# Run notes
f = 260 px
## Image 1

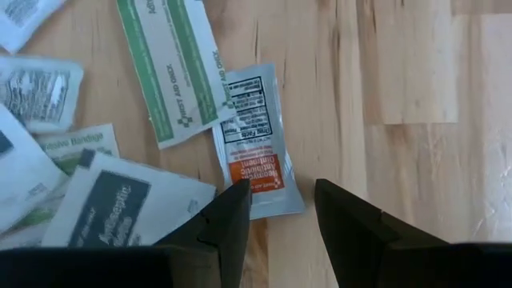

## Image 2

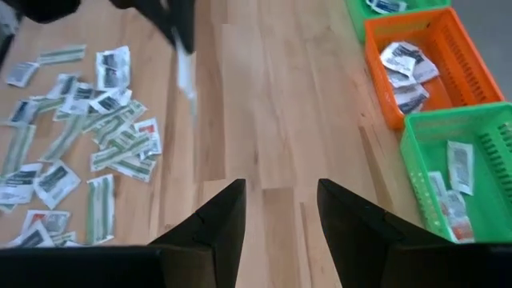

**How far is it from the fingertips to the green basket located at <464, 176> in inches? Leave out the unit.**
11.2

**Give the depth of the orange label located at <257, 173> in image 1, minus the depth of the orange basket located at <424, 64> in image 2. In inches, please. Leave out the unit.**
-10.3

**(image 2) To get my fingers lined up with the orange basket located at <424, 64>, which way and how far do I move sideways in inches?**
8.4 to the right

